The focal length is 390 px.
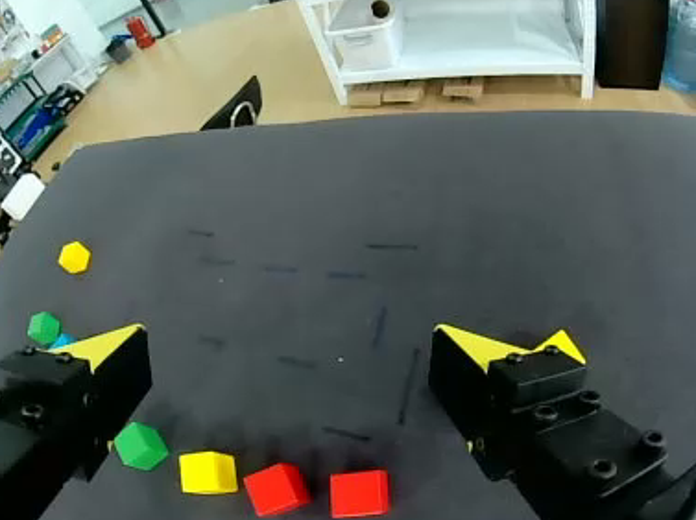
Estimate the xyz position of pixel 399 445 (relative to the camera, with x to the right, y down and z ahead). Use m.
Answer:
(0.038, 0.129, 0.247)

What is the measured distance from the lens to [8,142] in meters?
2.554

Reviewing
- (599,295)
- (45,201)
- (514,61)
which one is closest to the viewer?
(599,295)

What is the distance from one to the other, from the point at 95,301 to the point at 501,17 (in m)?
1.925

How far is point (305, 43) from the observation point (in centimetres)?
236.8

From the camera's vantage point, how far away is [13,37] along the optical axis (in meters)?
2.690

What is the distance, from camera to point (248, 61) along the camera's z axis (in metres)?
2.463

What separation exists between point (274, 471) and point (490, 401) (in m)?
0.199

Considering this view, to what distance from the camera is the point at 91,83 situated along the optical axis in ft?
12.002

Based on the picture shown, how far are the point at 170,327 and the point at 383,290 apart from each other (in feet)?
0.687

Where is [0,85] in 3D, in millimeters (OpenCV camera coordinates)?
(-3866, -1787, 2728)

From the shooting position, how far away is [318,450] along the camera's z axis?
25.9 centimetres

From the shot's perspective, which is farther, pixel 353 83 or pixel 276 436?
pixel 353 83

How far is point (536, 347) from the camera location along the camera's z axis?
0.253 m

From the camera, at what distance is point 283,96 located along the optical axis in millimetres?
2030

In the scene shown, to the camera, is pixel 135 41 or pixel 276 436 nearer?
pixel 276 436

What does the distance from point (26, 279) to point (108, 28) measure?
5.155 m

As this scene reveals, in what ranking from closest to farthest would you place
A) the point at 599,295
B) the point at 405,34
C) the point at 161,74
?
the point at 599,295 < the point at 405,34 < the point at 161,74

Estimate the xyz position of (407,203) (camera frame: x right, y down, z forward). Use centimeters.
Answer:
(5.5, -5.1, 35.9)

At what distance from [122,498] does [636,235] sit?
493mm

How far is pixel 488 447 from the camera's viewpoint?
0.078 meters

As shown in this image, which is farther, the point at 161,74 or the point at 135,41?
the point at 135,41

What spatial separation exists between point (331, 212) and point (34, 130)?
14.198ft
